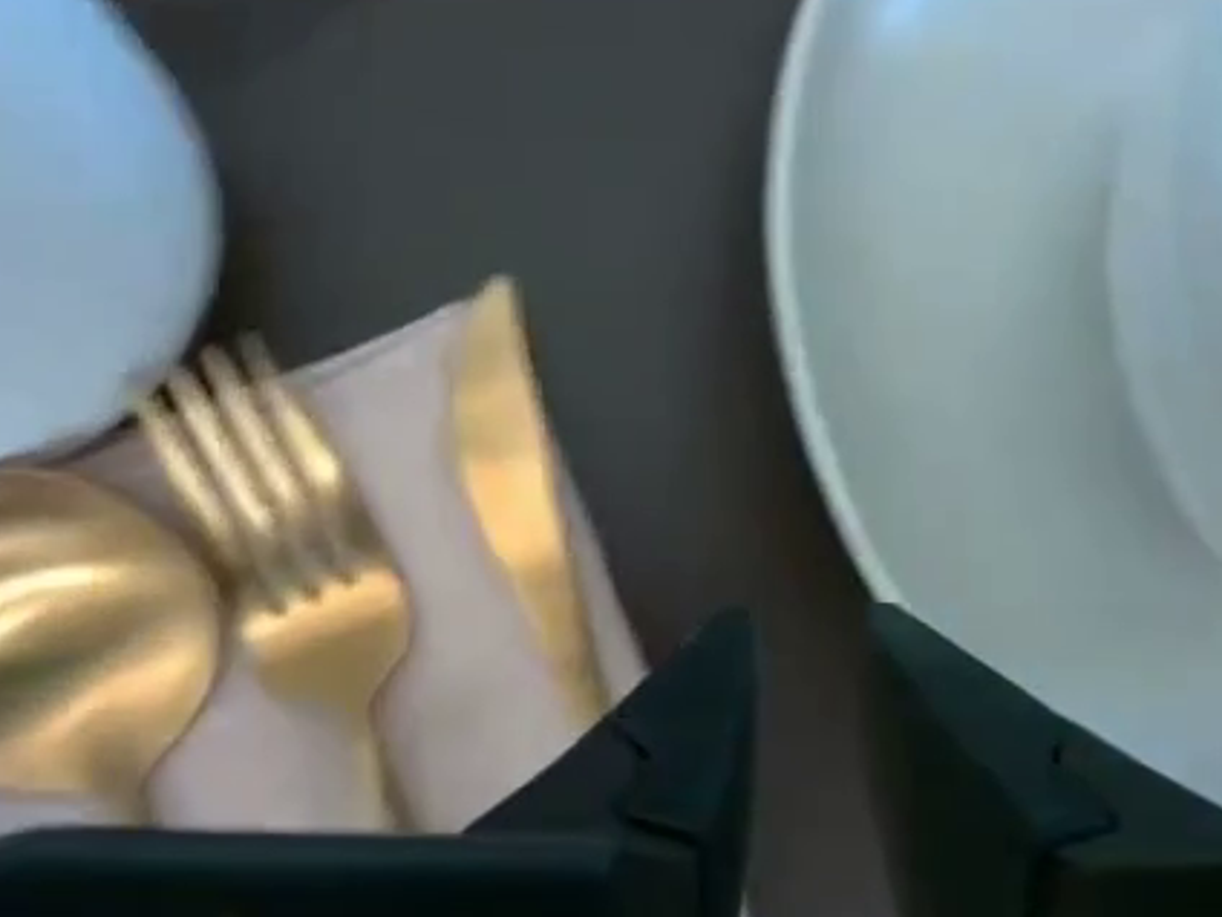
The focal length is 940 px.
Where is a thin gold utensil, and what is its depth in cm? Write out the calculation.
Pixel: (249, 459)
Endpoints: (238, 612), (381, 544)
Apparent size = √((381 - 238)² + (612 - 544)²) = 158 px
Actual size ≈ 2.5 cm
Distance from the camera = focal length × actual size / apparent size = 940 × 2.5 / 158 = 14.9 cm
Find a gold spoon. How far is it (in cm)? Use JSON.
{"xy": [18, 601], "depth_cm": 13.8}
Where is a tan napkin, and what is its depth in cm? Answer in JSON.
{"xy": [479, 725], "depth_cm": 15.8}
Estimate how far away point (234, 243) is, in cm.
16.4
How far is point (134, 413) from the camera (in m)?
0.15
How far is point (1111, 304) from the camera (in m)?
0.17
